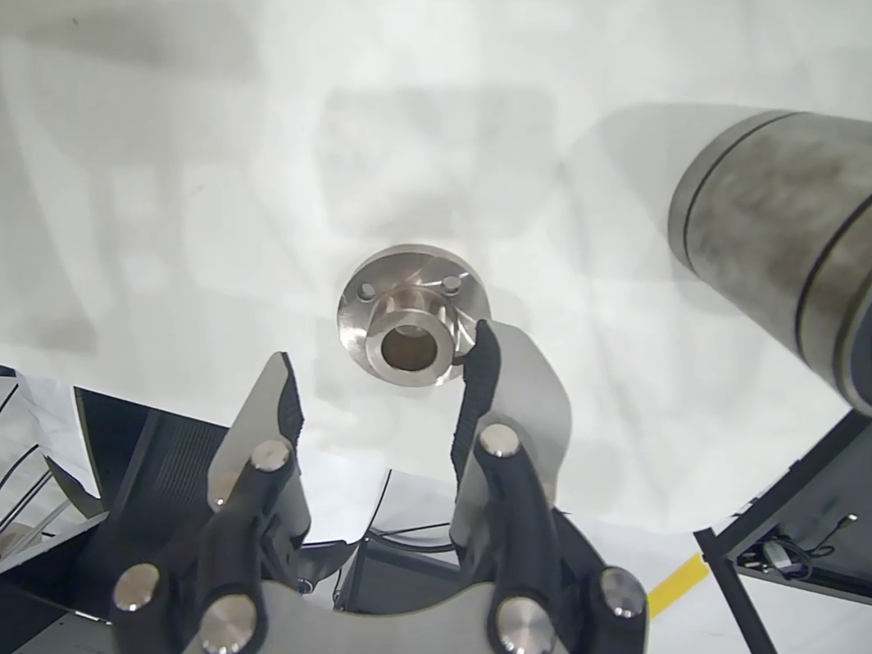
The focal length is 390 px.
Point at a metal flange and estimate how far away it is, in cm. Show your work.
Location: (406, 300)
Opposite edges: (375, 376), (446, 251)
Apparent size = √((446 - 375)² + (376 - 251)²) = 144 px
Actual size ≈ 4.7 cm
Depth = focal length · actual size / apparent size = 390 · 4.7 / 144 = 12.7 cm
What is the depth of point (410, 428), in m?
0.180
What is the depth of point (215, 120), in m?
0.119
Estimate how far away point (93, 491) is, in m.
0.640
